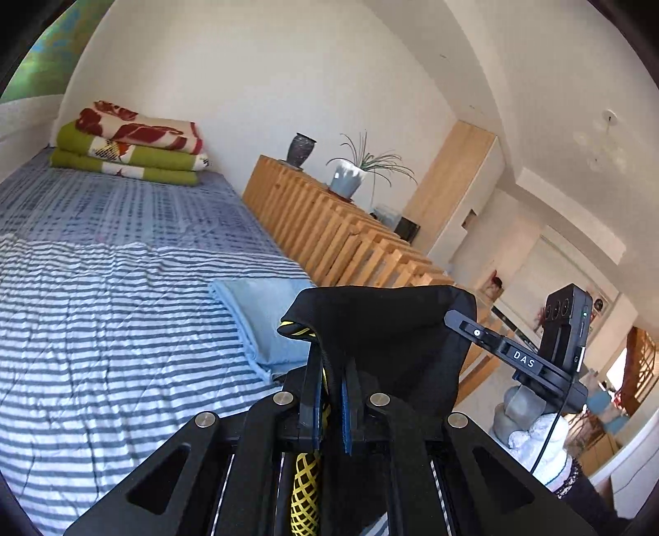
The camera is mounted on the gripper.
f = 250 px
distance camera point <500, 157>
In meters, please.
Around 2.77 m.
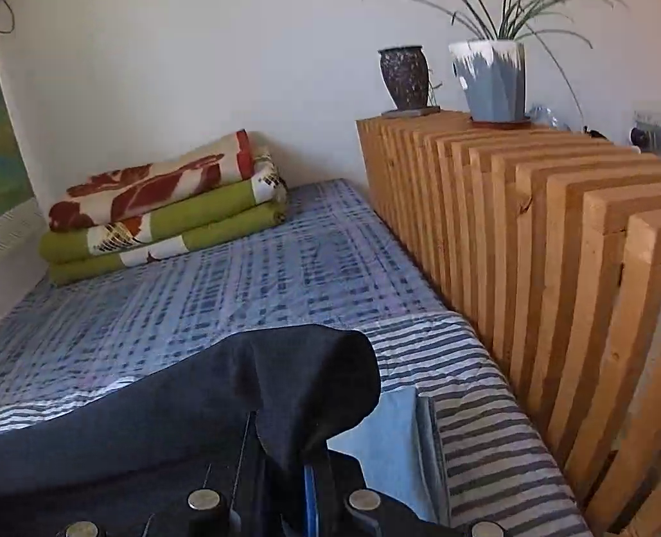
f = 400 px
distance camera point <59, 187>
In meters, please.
Around 1.44 m.
